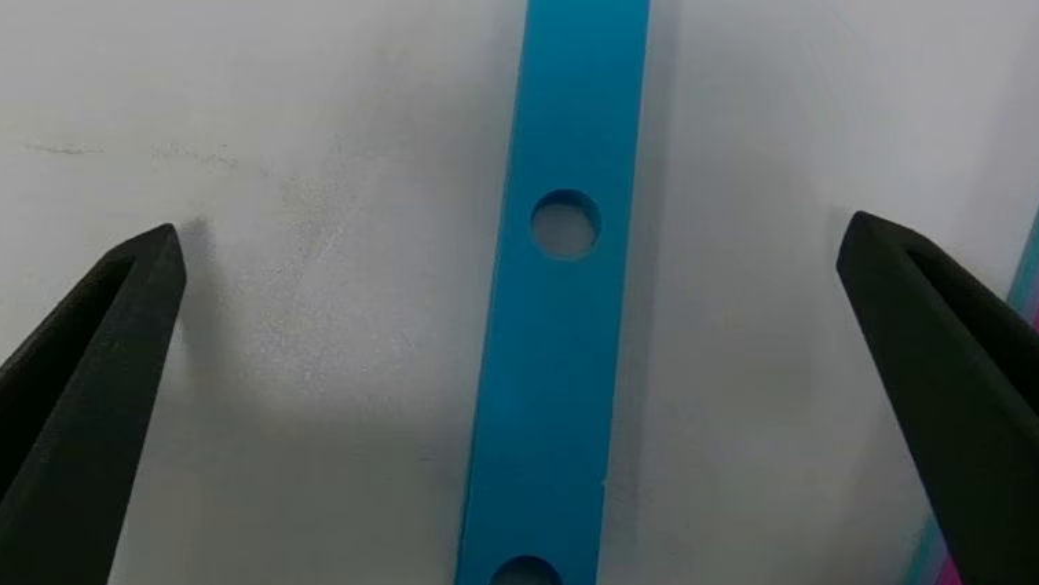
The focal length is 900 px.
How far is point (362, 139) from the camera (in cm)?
13.6
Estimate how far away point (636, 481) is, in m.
0.127
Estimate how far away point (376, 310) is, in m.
0.131
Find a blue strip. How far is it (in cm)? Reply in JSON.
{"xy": [530, 520], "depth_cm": 11.7}
